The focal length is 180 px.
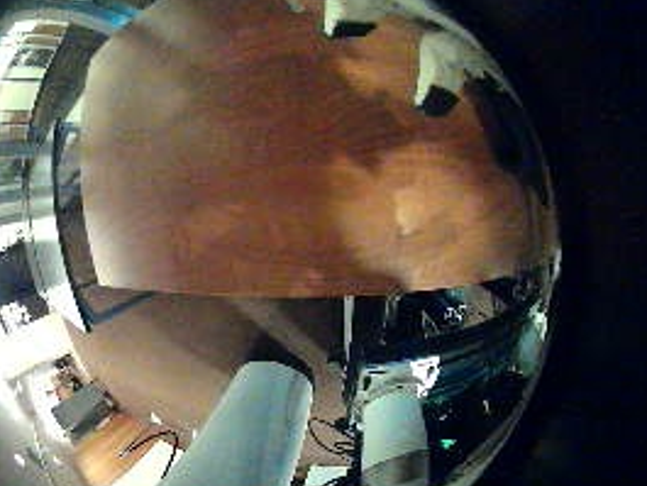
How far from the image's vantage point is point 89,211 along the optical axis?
0.436ft

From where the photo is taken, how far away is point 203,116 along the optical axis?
0.14 m

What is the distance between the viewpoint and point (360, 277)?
170 millimetres

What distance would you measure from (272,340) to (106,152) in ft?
3.69

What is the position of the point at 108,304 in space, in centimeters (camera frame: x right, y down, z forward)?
(-212.0, 65.2, 91.0)

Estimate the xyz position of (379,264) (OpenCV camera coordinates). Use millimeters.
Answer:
(50, 18, 169)

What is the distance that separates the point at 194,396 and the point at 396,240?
2.22 m

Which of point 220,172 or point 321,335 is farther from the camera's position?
point 321,335

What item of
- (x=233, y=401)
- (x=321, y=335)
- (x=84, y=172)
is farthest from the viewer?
(x=321, y=335)

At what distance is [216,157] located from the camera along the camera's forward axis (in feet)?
0.48

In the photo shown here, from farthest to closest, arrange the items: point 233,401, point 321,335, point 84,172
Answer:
1. point 321,335
2. point 233,401
3. point 84,172

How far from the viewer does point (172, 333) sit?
984mm

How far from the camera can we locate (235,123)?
14.1 cm

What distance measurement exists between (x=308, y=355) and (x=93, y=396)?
585.8 centimetres

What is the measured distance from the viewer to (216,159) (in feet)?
0.48

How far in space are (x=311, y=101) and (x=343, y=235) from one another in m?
0.12

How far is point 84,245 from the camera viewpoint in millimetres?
825

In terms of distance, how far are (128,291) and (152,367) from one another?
0.99 m

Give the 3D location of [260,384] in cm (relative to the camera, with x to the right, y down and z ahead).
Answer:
(-24.6, 71.6, 73.5)

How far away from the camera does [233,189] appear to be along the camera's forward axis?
5.96 inches

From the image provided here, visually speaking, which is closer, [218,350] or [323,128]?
[323,128]

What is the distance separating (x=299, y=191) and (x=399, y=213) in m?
0.09
